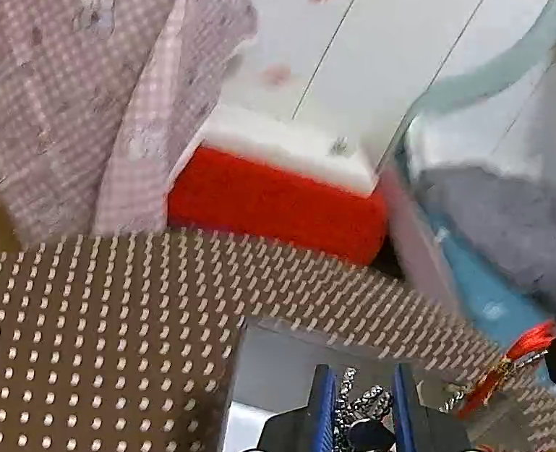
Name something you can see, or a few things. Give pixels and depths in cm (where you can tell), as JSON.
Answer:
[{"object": "mirrored tray", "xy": [259, 369], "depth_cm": 19.0}, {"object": "red tassel", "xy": [512, 362]}]

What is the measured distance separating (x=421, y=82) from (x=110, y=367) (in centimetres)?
149.6

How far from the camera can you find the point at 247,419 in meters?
0.205

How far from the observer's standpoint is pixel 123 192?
75.7cm

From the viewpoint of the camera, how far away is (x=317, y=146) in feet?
4.655

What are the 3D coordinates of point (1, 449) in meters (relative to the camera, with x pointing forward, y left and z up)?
(0.149, 0.125, -0.089)

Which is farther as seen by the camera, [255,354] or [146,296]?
[146,296]

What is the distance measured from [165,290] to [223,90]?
4.300 feet

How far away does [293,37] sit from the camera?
138.3cm

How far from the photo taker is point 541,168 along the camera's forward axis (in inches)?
63.51

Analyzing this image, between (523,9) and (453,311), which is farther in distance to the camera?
(523,9)

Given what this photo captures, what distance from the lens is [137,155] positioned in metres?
0.738

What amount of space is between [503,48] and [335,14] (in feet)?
2.008

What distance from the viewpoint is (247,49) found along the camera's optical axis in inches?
55.14

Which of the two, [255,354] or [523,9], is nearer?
[255,354]

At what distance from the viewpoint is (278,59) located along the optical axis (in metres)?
1.425

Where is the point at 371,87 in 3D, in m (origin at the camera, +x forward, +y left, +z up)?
(1.476, -0.309, 0.484)

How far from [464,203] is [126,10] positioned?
1.004m
